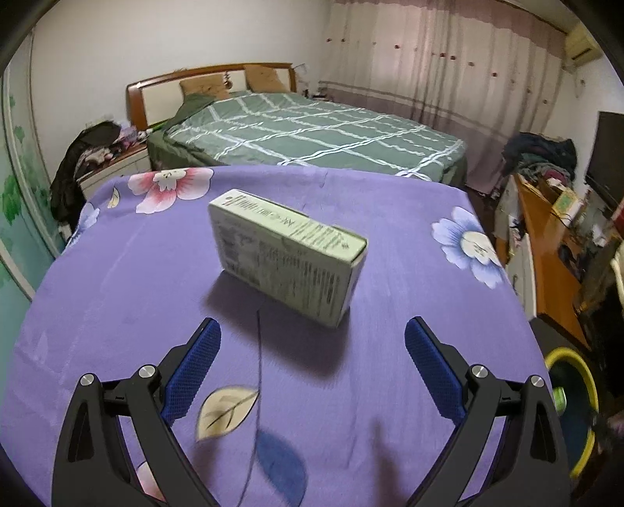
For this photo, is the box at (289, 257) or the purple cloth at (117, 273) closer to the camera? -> the box
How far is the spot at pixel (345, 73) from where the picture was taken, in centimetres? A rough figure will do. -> 244 cm
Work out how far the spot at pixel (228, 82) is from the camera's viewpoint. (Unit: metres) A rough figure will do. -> 1.77 m
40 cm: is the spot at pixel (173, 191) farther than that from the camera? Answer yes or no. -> no
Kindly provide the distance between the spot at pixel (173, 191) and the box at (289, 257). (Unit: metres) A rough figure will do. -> 0.27 m
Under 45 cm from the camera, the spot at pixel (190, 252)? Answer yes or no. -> yes
